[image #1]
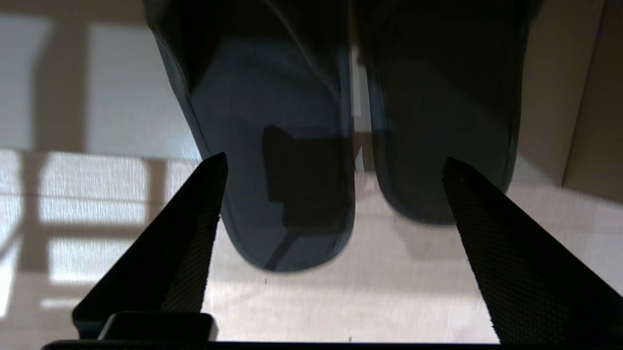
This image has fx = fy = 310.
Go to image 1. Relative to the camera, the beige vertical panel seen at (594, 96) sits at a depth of 0.173 metres.
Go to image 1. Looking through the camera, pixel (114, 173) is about 0.242 metres away.
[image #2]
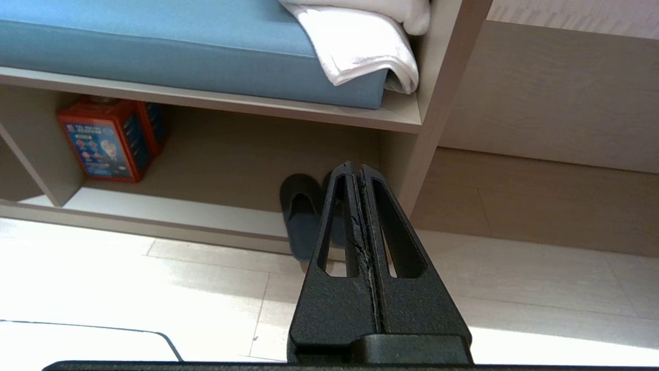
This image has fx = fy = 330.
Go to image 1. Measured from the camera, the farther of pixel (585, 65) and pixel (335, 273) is pixel (335, 273).
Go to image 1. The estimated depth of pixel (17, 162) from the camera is 0.237 metres.
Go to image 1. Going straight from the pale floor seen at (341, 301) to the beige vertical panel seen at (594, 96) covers 0.232 metres.
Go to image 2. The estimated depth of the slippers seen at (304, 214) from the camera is 0.813 metres.
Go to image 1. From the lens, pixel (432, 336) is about 0.296 metres away.
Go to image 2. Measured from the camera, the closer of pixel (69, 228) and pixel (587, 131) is pixel (69, 228).
